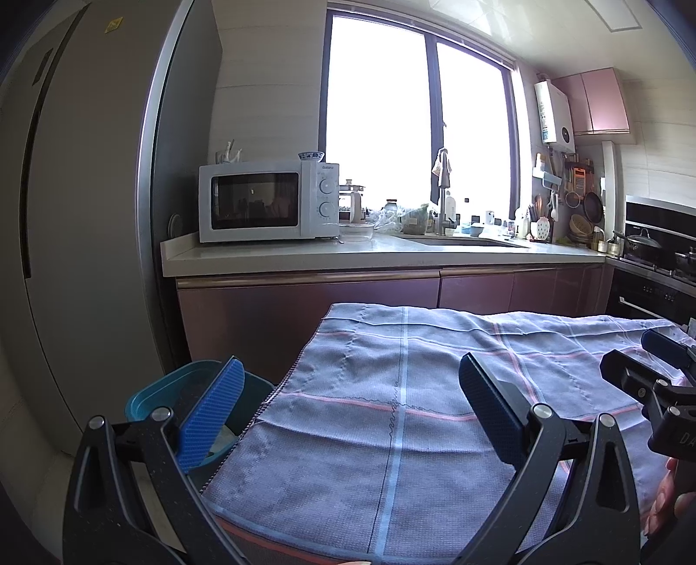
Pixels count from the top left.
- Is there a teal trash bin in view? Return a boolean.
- True
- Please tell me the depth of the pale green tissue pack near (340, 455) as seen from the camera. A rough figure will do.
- Pale green tissue pack not visible.
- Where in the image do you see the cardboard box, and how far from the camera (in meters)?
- Not visible.
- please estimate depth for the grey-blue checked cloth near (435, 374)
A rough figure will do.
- ~0.29 m.
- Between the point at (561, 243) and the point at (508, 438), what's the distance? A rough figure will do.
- ~2.18 m.
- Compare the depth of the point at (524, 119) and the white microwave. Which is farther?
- The point at (524, 119).
